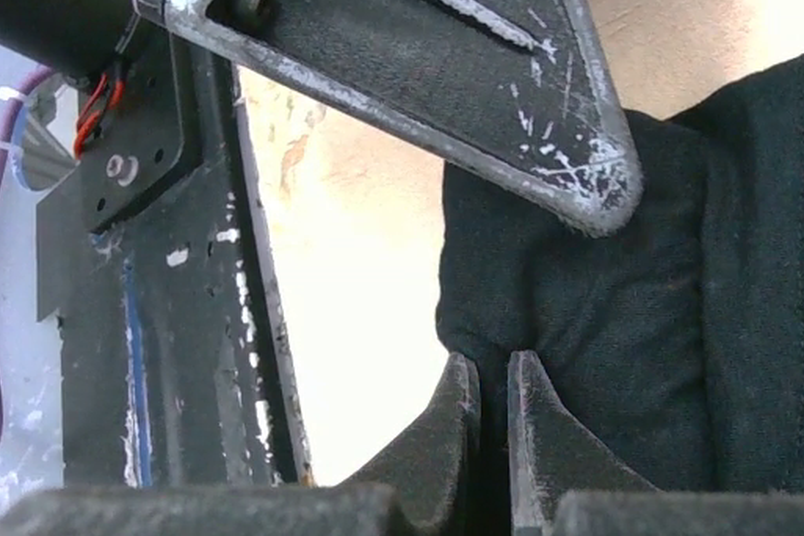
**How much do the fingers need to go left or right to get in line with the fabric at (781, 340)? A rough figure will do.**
Maybe 5 cm right.

